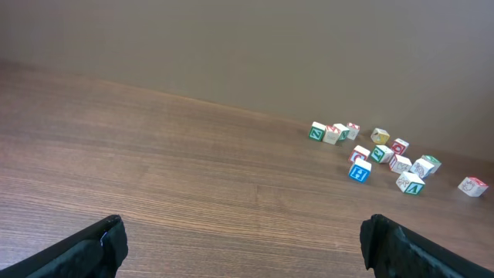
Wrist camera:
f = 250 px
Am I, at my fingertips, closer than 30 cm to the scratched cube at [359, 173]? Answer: no
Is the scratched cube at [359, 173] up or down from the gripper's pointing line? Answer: down
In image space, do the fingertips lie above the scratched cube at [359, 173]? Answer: no
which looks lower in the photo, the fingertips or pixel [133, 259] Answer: pixel [133, 259]
